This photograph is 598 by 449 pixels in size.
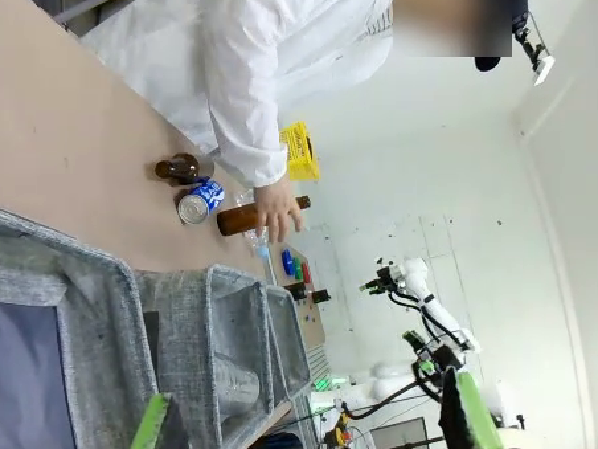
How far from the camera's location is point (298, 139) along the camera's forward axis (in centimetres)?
254.1

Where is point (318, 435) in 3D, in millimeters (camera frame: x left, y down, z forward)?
(-94, 984, 2099)

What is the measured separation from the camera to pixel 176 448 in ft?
0.390

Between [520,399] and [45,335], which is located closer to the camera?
[45,335]

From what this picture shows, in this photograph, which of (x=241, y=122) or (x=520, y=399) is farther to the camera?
(x=520, y=399)

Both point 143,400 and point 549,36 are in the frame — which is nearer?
point 143,400

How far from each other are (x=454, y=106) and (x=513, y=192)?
0.930 meters

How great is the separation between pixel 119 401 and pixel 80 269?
0.132 meters

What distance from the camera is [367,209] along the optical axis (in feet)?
13.487

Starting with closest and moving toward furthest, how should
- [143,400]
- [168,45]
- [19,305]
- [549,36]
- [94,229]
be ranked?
[19,305] < [143,400] < [94,229] < [168,45] < [549,36]

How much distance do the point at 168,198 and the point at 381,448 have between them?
8.405ft

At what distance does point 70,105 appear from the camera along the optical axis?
1.633ft

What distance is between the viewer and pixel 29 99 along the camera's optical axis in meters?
0.422

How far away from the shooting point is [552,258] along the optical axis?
364.7 centimetres

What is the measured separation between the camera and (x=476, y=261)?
381.8cm

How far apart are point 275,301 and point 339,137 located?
9.505 feet

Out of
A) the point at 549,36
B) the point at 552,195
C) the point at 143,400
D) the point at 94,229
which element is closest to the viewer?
the point at 143,400

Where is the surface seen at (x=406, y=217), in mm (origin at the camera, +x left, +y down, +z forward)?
(-918, -64, 4017)

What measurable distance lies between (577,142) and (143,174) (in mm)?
3005

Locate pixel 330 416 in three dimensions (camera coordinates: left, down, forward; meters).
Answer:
(-0.156, 0.937, 2.216)

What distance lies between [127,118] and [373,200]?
357.9cm

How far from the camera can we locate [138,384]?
1.332 ft

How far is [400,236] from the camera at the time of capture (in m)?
4.015
